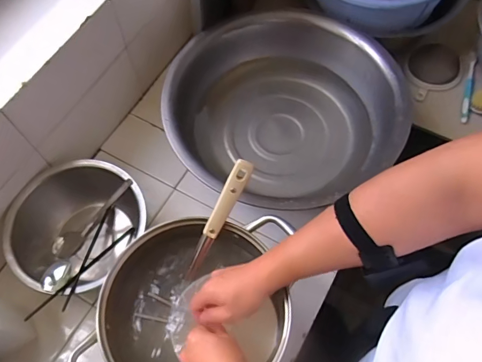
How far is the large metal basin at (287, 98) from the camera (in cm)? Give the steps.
Edge pixels: (161, 109), (412, 109)
Physical size ≈ 45.4 cm
Size in pixels = 412 − 161 = 251 px
Focal length ≈ 390 px
Distance from the camera = focal length × physical size ÷ size in pixels = 390 × 45.4 ÷ 251 = 70.5 cm
